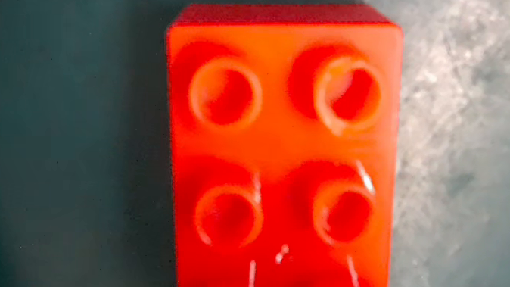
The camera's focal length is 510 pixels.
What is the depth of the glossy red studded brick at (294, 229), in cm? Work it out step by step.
Real size: about 3.2 cm
Endpoints: (176, 229), (390, 229)
Size in pixels = 390 - 176 = 214 px
Depth = focal length * real size / size in pixels = 510 * 3.2 / 214 = 7.6 cm
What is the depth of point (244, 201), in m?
0.073
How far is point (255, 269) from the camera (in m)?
0.077
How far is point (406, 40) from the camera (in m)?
0.088
